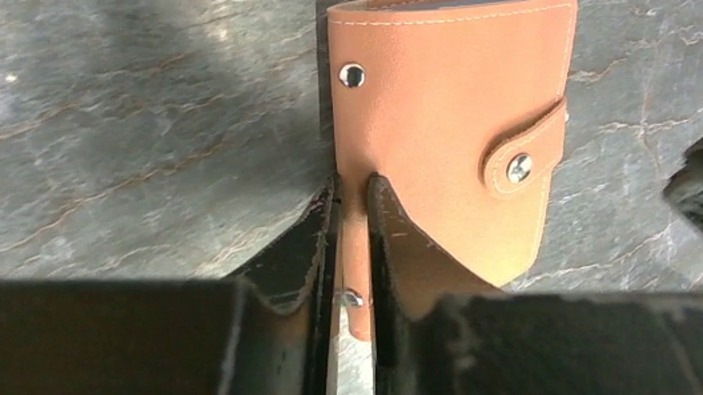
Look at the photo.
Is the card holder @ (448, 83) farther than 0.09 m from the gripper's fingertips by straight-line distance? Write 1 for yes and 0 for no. 0
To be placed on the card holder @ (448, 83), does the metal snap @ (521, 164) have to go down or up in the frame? Up.
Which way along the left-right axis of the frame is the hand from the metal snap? Left.
